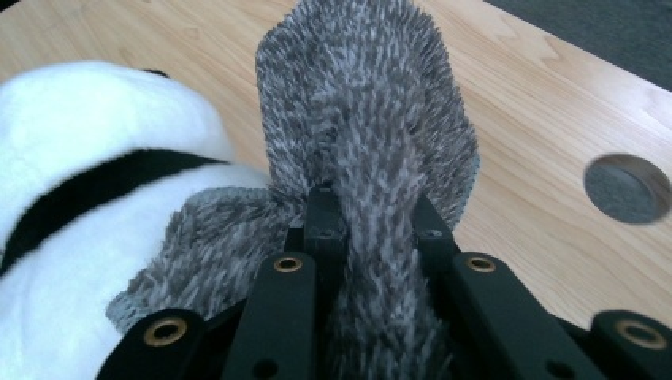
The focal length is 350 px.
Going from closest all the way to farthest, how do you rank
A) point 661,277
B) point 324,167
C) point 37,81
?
point 324,167 → point 37,81 → point 661,277

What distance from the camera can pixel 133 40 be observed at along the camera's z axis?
1.068 ft

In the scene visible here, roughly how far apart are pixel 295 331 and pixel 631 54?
4.470ft

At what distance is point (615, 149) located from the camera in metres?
0.227

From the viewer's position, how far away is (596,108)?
0.789ft

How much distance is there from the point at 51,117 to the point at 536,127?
0.922ft

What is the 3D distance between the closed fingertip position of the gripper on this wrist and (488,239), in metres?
0.135

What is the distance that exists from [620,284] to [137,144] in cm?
26.6

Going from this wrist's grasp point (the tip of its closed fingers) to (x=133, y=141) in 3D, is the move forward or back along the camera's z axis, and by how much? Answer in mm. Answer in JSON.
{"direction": "forward", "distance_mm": 46}

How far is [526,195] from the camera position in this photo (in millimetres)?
221

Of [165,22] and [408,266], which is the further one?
[165,22]

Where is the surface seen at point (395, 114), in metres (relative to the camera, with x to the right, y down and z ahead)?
(0.017, -0.022, 0.100)

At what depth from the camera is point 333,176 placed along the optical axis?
0.094m

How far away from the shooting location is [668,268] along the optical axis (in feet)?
0.639

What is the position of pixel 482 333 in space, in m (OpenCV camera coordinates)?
(0.024, 0.024, 0.056)

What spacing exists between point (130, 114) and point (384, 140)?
0.130 metres

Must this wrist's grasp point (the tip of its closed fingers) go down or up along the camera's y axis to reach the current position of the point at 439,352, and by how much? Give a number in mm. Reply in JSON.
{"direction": "down", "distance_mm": 25}

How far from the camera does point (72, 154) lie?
0.149 m

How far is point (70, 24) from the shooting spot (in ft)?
1.137

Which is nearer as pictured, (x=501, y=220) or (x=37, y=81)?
(x=37, y=81)

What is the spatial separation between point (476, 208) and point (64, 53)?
0.396 metres

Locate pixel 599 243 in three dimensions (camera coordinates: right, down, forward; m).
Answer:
(0.158, 0.032, 0.204)

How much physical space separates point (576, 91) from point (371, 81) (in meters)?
0.217

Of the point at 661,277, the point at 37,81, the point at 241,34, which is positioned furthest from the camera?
the point at 241,34

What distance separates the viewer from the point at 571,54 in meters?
0.262

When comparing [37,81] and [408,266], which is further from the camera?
[37,81]

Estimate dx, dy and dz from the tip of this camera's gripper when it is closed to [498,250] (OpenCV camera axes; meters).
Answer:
(0.091, 0.031, 0.097)
